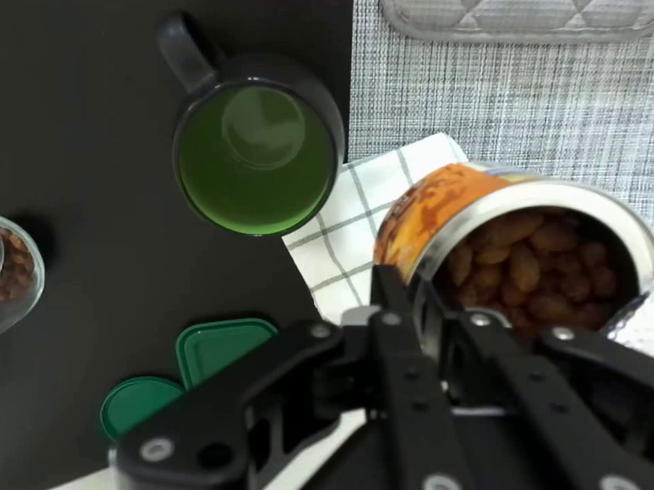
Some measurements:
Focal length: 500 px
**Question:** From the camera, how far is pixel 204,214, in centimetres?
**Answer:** 27.4 cm

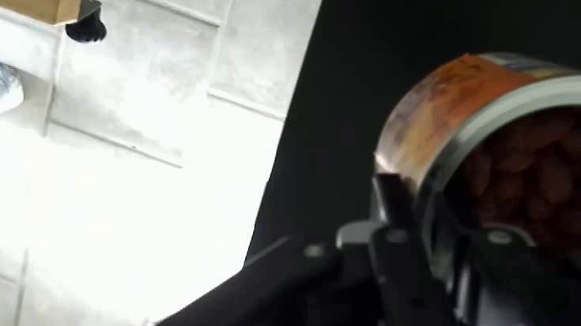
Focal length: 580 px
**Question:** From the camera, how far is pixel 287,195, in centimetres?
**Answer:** 38.7 cm

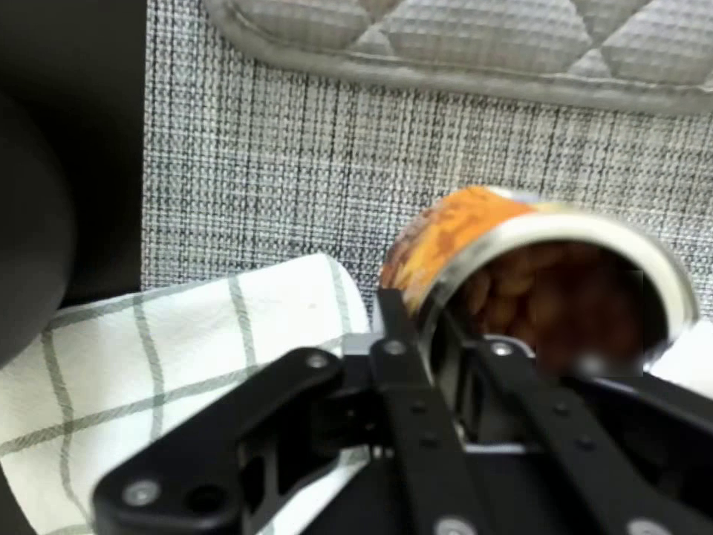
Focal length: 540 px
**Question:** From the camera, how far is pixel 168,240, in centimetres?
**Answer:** 20.1 cm

